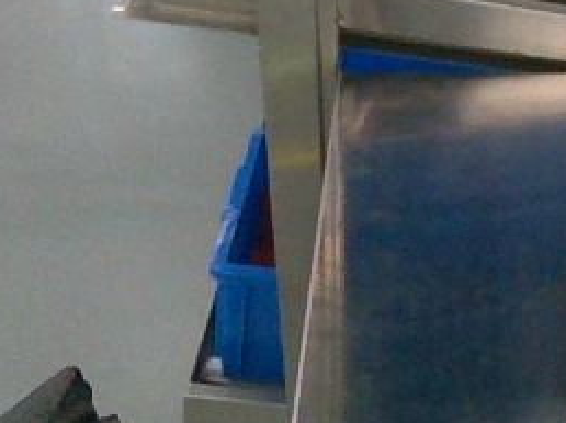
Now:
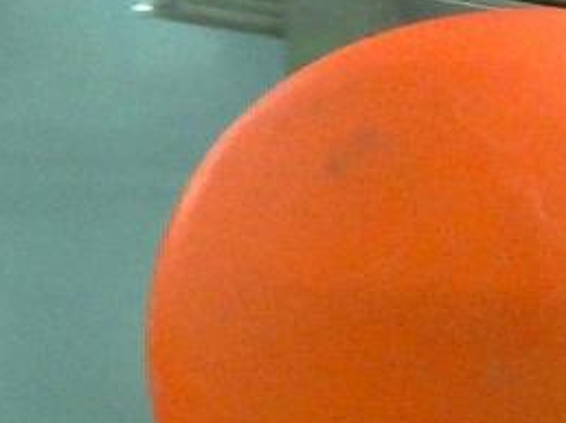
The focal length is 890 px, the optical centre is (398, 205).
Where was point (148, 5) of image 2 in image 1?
[123, 7]
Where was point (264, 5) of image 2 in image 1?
[237, 3]
